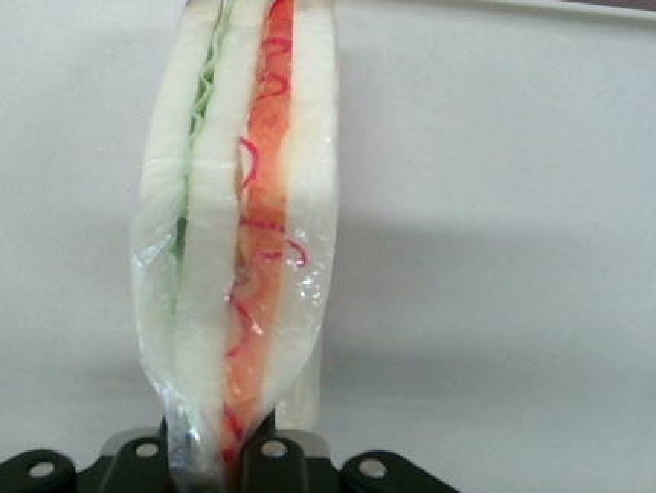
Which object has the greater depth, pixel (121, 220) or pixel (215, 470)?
pixel (121, 220)
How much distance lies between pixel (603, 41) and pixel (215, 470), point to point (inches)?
8.5
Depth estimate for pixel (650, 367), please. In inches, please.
10.7
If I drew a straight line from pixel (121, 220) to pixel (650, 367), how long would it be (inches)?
9.2
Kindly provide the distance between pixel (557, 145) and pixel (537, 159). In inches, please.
0.4
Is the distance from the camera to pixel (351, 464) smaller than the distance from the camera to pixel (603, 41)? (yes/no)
Yes.
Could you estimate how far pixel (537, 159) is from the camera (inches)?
9.7
